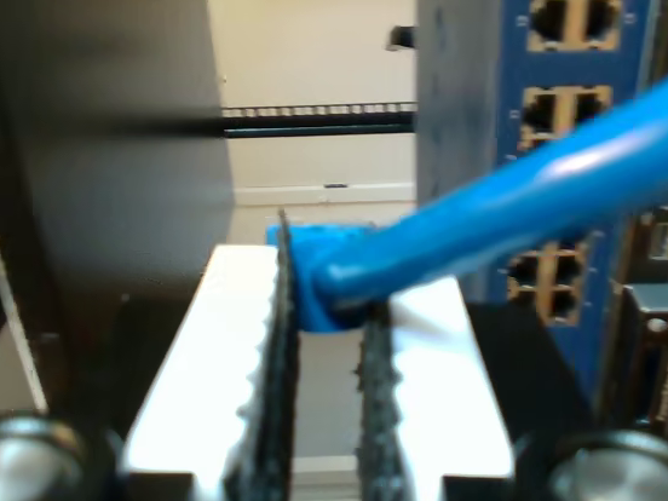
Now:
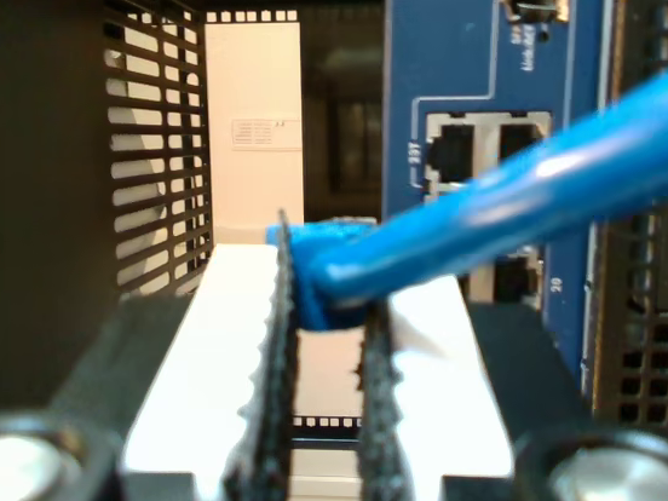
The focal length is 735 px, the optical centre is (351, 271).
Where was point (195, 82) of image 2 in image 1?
out of view
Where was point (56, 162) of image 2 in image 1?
out of view
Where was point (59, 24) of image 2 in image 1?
out of view
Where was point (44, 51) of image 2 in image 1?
out of view
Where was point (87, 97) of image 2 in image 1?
out of view
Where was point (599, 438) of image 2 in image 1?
on the gripper
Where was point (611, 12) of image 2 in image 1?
out of view
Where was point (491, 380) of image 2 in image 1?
on the gripper
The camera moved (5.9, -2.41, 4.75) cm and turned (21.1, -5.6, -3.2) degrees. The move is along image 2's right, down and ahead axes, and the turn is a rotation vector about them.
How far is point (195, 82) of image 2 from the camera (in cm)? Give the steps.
In image 1: out of view, so can't triangulate
Depth: about 52.6 cm
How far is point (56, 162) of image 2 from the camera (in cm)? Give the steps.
In image 1: out of view, so can't triangulate
Depth: about 33.1 cm
